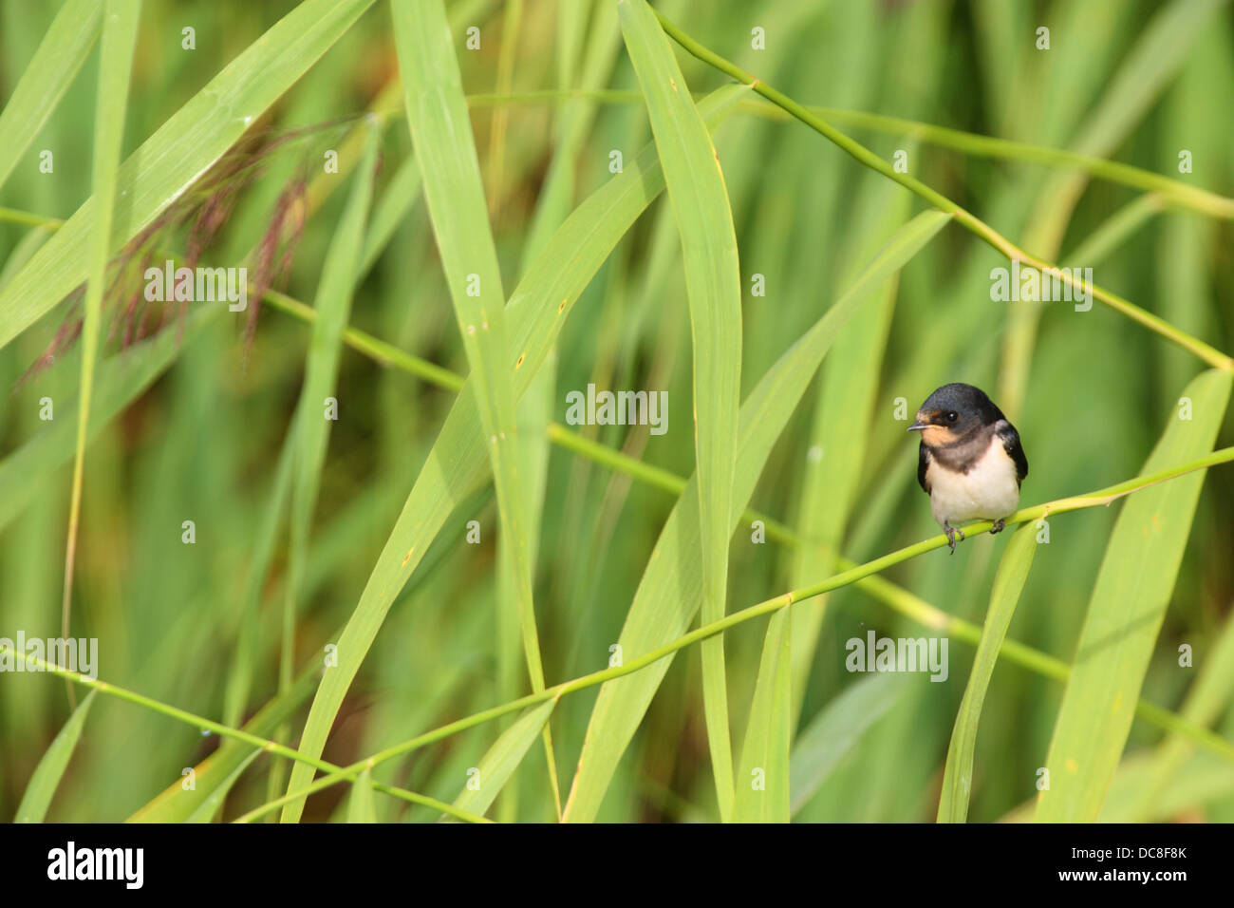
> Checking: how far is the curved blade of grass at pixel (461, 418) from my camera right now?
about 59.9 centimetres
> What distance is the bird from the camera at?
about 77.3 centimetres
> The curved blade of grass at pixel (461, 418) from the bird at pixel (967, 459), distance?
about 29.4 centimetres
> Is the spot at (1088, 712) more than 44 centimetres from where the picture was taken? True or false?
true
